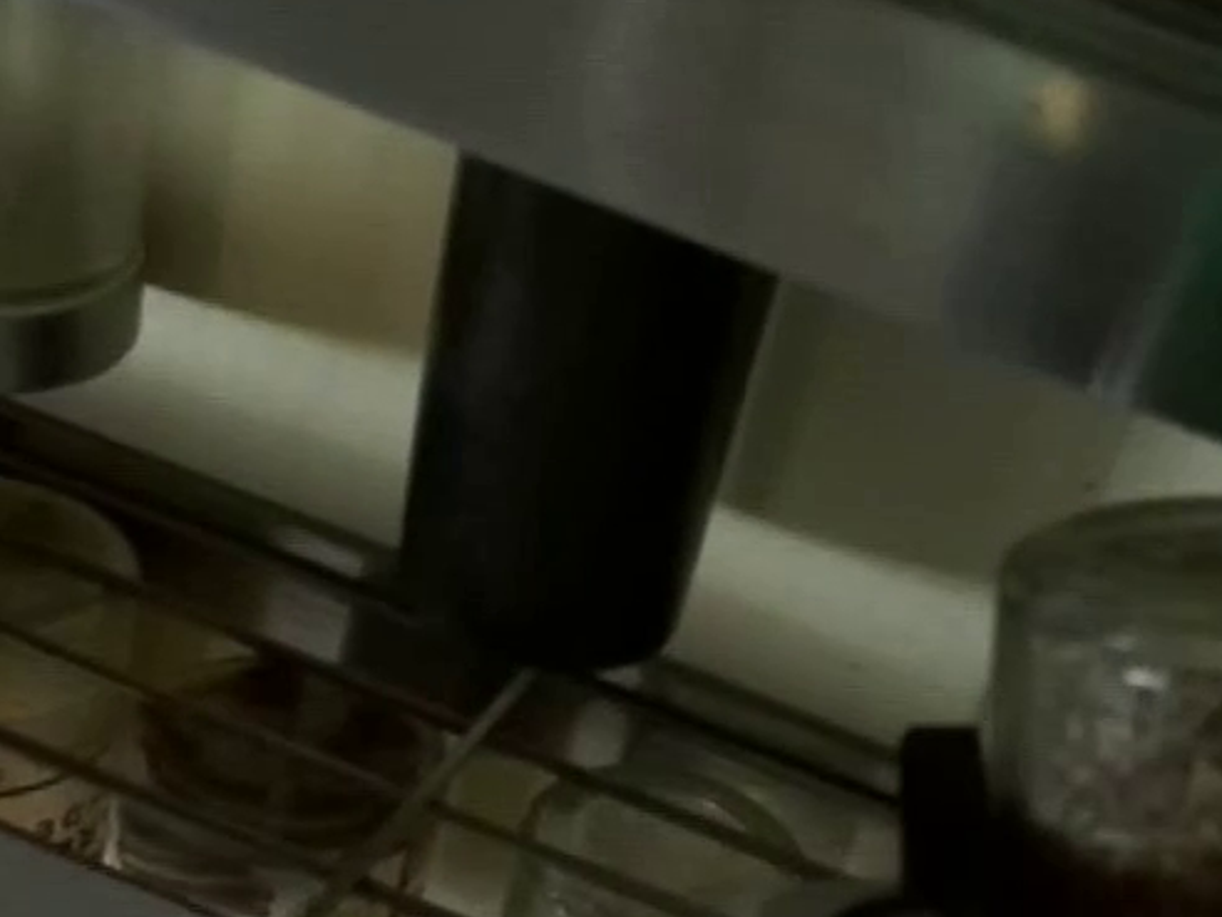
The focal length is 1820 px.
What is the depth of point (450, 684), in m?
0.273
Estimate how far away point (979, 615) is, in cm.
26.4
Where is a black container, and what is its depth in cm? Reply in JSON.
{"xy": [594, 314], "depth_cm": 20.0}
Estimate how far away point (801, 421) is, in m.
0.256
